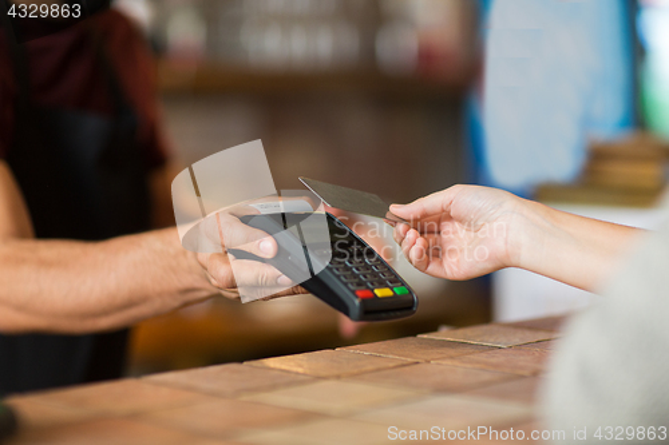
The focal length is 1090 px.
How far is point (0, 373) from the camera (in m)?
1.132
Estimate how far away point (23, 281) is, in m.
0.987
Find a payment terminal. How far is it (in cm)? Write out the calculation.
Pixel: (333, 266)
Endpoints: (245, 215), (414, 312)
Apparent size = sqrt((414 - 245)^2 + (312 - 215)^2) = 195 px
Real size: about 13.7 cm
Distance = focal length * real size / apparent size = 1090 * 13.7 / 195 = 76.6 cm
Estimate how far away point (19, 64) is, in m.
1.111
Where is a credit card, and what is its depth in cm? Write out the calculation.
Pixel: (351, 199)
Endpoints: (300, 179), (404, 221)
Apparent size = sqrt((404 - 300)^2 + (221 - 179)^2) = 112 px
Real size: about 8.4 cm
Distance = focal length * real size / apparent size = 1090 * 8.4 / 112 = 81.8 cm
